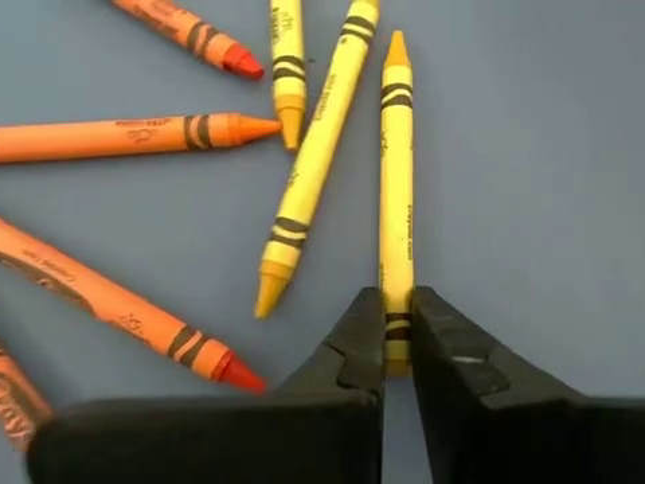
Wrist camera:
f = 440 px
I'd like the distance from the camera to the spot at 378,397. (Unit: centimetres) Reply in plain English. The range from the camera to the spot at 378,397 is 6.0 cm.
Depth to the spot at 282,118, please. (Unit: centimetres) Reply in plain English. The range from the camera to the spot at 282,118 is 11.7 cm.
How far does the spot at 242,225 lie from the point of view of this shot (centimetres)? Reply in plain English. Looking through the camera, the spot at 242,225 is about 11.4 cm away.
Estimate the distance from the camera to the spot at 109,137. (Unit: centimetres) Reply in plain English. The spot at 109,137 lies at roughly 11.3 cm from the camera.
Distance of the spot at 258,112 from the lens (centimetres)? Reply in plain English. The distance from the camera to the spot at 258,112 is 12.1 cm.
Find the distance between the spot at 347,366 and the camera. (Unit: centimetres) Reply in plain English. The z-distance from the camera to the spot at 347,366 is 6.7 cm.
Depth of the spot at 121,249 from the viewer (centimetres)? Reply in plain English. The distance from the camera to the spot at 121,249 is 11.3 cm.
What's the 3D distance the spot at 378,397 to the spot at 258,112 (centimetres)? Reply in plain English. Between the spot at 378,397 and the spot at 258,112, the distance is 8.7 cm.
